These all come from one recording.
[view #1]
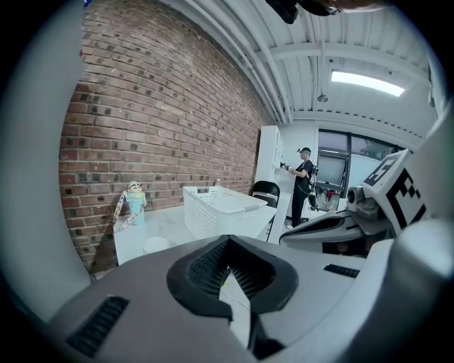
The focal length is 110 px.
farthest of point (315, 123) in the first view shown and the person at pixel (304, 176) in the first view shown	point (315, 123) in the first view shown
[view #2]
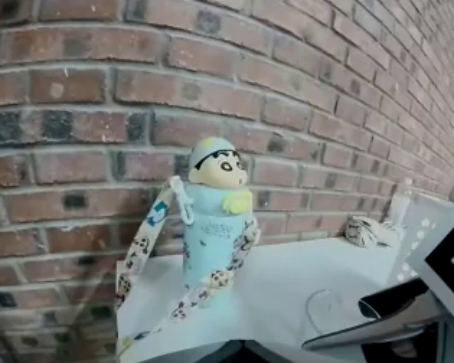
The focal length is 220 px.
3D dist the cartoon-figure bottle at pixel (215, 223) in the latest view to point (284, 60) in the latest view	34 centimetres
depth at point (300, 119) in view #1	227 centimetres
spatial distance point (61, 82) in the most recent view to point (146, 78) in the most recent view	12 centimetres
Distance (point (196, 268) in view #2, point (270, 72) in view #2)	35 centimetres
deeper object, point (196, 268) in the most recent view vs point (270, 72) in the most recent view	point (270, 72) in the most recent view
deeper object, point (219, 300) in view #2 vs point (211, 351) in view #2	point (219, 300) in view #2
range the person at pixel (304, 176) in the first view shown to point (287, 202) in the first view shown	51 centimetres
